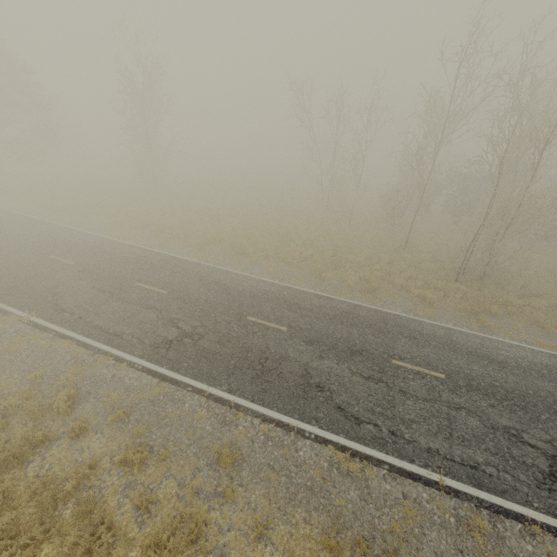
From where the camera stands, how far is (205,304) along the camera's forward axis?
12.3 meters

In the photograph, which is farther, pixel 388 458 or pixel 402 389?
pixel 402 389

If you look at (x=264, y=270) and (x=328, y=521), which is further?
(x=264, y=270)

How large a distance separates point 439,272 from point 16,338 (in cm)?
2131

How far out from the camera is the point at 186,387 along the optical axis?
8688 millimetres

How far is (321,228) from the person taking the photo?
77.3ft

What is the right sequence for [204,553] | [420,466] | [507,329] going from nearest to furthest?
[204,553] < [420,466] < [507,329]

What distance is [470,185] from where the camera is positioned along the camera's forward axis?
26.5 m

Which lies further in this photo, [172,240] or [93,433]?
[172,240]

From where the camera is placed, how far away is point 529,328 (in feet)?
43.9

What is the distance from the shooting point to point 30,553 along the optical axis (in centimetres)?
543

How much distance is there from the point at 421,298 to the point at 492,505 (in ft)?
31.6

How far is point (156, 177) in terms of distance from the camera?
29.1 meters

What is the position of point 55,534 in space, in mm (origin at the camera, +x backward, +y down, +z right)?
(-5523, 5083, -4427)

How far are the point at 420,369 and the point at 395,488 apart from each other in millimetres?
4320

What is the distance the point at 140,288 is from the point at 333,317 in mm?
8961

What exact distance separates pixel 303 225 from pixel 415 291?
10597 millimetres

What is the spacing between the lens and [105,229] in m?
19.6

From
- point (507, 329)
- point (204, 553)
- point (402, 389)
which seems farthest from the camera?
point (507, 329)

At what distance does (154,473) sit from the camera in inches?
261
